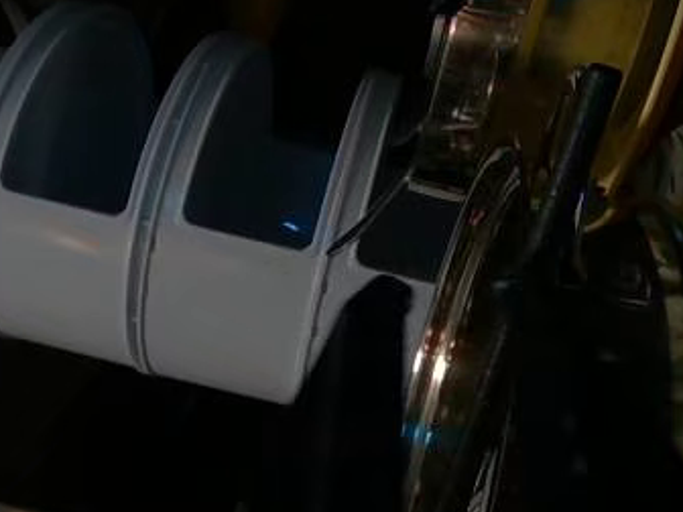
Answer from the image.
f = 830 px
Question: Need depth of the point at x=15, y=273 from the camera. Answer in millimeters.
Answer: approx. 489 mm

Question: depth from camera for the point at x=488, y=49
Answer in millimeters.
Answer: approx. 270 mm

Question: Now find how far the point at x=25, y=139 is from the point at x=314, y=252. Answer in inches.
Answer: approx. 7.0 in

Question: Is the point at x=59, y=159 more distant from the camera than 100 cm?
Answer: no

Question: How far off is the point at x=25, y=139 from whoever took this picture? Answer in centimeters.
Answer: approx. 48.3 cm

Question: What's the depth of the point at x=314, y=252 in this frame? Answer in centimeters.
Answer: approx. 48.0 cm

